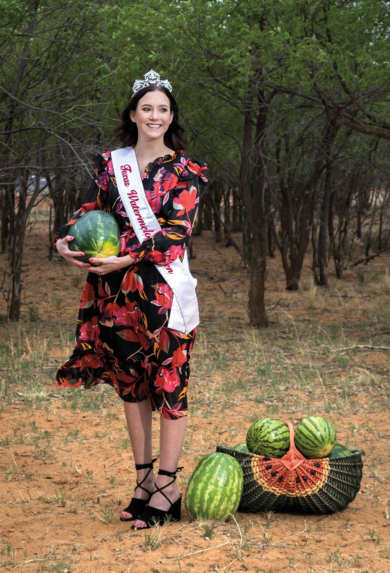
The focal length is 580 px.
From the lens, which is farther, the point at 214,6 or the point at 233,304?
the point at 233,304

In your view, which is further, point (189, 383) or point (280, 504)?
point (189, 383)

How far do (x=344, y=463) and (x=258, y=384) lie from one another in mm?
3065

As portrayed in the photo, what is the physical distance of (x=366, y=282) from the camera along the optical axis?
14906 mm

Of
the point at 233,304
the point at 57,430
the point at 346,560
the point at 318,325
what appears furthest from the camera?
the point at 233,304

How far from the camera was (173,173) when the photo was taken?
9.84ft

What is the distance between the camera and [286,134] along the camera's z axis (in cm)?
1097

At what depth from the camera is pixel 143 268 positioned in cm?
293

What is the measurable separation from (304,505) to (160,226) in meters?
1.78

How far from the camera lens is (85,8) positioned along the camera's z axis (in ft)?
24.0

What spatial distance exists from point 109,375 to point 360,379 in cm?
389

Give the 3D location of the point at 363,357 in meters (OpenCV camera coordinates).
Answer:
(2.12, 0.89, 7.31)

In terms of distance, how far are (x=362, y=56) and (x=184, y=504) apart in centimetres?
510

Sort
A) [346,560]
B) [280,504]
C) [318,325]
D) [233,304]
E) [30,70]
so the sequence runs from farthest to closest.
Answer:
1. [233,304]
2. [318,325]
3. [30,70]
4. [280,504]
5. [346,560]

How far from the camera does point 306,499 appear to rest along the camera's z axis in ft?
10.7

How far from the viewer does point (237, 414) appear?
5.41 meters

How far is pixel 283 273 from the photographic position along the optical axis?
16.7 meters

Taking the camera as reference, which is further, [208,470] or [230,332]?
[230,332]

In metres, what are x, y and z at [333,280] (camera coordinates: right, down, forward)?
(3.68, -0.17, 15.38)

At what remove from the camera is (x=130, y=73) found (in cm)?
886

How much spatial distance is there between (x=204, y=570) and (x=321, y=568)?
54cm

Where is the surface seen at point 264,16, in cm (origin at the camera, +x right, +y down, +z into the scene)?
(85, -328, 704)

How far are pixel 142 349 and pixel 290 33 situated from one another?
5.53 meters
